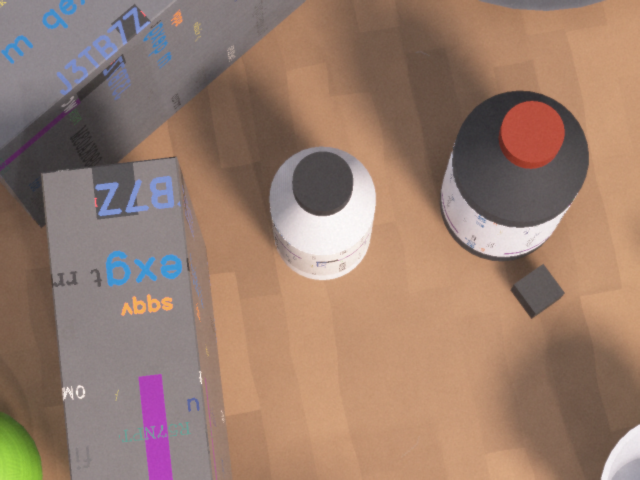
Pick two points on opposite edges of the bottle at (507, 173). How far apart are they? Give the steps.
True span ≈ 6.5 cm
Edge pixels: (455, 141), (566, 209)
Apparent span = √((566 − 455)² + (209 − 141)²) = 130 px
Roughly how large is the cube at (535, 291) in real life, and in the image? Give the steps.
True span ≈ 2.3 cm
Edge pixels: (520, 303), (554, 279)
Apparent span = √((554 − 520)² + (303 − 279)²) = 42 px
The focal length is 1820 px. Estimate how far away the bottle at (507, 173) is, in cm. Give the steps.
Distance = focal length × true span / apparent span = 1820 × 6.5 / 130 = 91.0 cm
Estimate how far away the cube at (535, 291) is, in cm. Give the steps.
Distance = focal length × true span / apparent span = 1820 × 2.3 / 42 = 99.7 cm
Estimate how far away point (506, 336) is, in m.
1.003
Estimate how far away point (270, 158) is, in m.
1.022
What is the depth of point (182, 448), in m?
0.775
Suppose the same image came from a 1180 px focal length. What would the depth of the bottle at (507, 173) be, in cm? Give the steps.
Distance = focal length × true span / apparent span = 1180 × 6.5 / 130 = 59.0 cm
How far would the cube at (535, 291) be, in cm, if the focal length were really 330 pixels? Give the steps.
Distance = focal length × true span / apparent span = 330 × 2.3 / 42 = 18.1 cm
